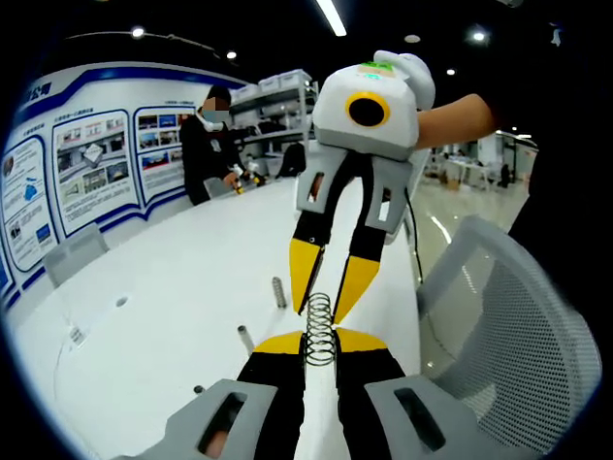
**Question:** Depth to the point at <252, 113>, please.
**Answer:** 311.5cm.

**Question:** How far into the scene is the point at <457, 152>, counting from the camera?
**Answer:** 453.1cm.

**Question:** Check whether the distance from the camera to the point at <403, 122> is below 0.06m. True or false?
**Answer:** False.

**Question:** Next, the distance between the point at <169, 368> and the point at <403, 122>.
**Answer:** 38.4cm.

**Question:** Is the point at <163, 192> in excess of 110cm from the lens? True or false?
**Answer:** True.

